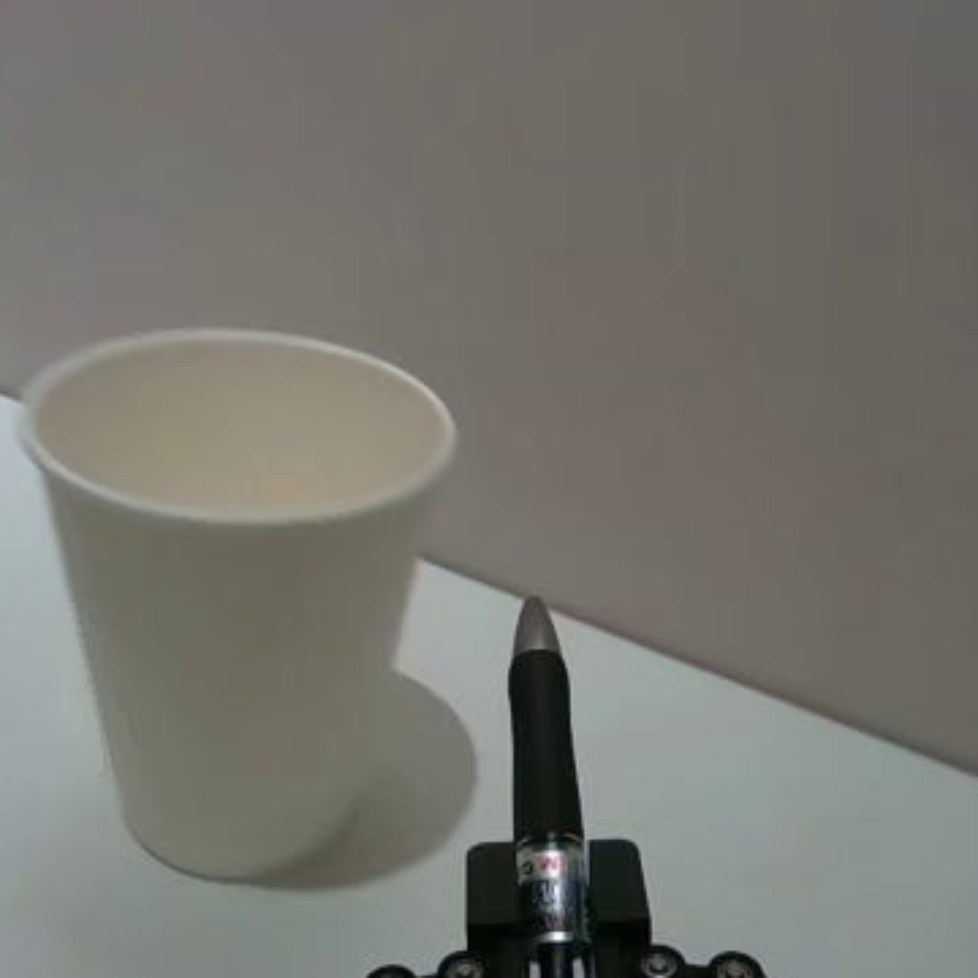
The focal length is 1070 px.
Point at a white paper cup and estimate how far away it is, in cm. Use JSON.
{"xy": [240, 479], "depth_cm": 27.7}
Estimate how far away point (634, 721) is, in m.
0.342
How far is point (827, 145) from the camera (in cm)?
27.8
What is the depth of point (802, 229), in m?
0.290
